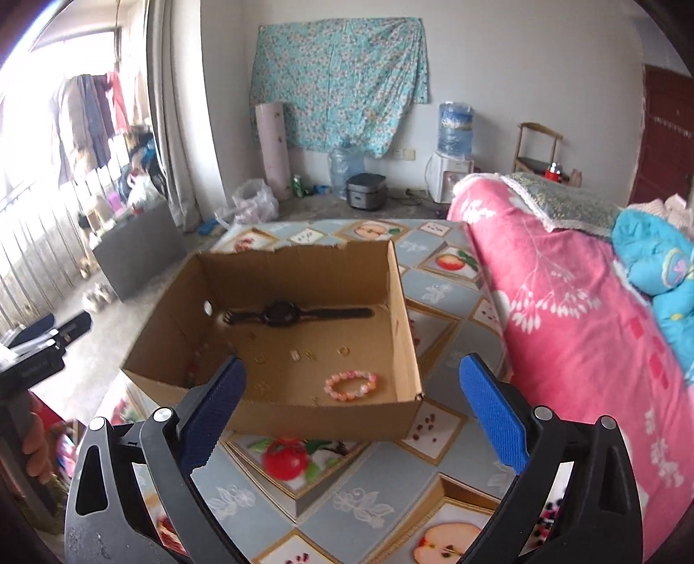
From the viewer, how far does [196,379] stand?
305mm

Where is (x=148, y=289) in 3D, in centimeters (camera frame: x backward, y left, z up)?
(-121.8, 120.1, -2.2)

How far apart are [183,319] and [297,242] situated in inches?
12.16

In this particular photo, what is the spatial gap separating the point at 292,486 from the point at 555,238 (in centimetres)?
66.4

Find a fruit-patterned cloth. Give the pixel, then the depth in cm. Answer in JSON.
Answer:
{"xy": [369, 499], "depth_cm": 20.0}

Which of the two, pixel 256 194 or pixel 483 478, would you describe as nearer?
pixel 483 478

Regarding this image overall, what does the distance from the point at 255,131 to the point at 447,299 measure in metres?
2.061

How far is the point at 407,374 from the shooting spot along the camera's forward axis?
0.734 feet

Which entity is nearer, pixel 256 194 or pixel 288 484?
pixel 288 484

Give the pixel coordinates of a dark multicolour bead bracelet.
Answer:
(193, 365)

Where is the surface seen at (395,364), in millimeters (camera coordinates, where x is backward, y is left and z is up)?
(-311, -49, -95)

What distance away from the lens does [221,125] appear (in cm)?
139.2

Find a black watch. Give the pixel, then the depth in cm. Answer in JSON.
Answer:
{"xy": [282, 313], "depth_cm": 38.3}

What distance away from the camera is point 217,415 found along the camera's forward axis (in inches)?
3.05

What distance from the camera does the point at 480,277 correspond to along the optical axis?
44.4 cm

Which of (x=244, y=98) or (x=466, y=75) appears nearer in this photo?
(x=466, y=75)

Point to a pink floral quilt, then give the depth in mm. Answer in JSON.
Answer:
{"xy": [564, 313], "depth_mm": 317}

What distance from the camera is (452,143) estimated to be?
1.548 metres

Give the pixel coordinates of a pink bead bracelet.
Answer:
(350, 385)

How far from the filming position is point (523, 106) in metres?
1.379

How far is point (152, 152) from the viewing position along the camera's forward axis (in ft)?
4.353

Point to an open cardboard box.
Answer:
(399, 306)

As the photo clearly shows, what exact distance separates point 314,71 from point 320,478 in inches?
85.43
